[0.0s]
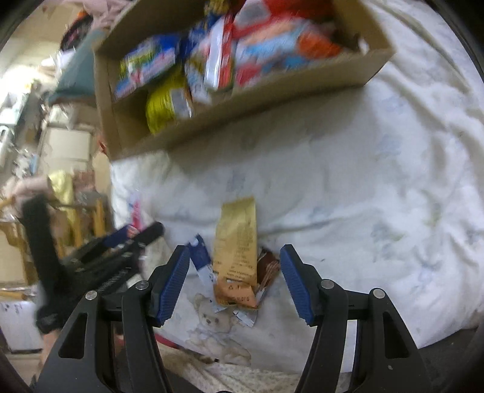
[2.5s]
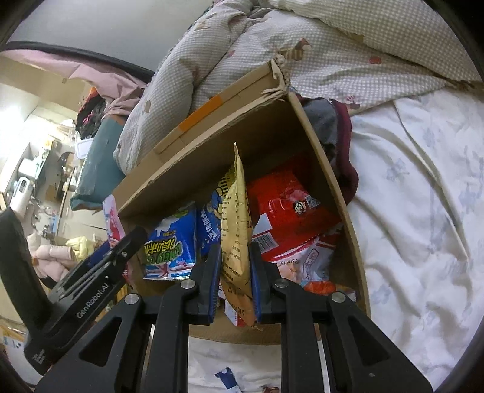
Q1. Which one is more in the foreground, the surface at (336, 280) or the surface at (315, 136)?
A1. the surface at (315, 136)

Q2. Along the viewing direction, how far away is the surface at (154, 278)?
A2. approximately 23.3 cm

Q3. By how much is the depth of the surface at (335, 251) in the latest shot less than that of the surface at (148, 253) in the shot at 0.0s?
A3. 10.2 cm

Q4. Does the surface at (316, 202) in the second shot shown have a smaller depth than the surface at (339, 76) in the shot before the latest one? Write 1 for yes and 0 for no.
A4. 0

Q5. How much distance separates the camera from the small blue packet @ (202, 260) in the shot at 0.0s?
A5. approximately 21.0 cm

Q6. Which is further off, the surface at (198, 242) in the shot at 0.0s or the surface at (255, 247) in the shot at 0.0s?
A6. the surface at (198, 242) in the shot at 0.0s

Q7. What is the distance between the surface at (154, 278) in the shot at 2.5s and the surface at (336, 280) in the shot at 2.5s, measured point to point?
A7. approximately 23.7 cm

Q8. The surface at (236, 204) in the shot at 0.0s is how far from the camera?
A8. approximately 19.2 cm

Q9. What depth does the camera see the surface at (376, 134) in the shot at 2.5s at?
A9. approximately 17.1 cm

